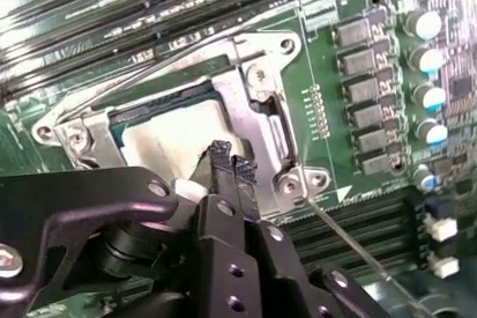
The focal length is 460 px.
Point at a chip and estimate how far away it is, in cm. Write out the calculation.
Location: (369, 141)
Edges: (358, 145), (386, 138)
Apparent span = √((386 − 358)² + (145 − 138)²) = 29 px
Actual span ≈ 1.1 cm
Distance from the camera = focal length × actual span ÷ apparent span = 460 × 1.1 ÷ 29 = 17.4 cm
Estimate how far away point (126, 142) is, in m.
0.17
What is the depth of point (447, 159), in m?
0.18
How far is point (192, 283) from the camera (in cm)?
9.1
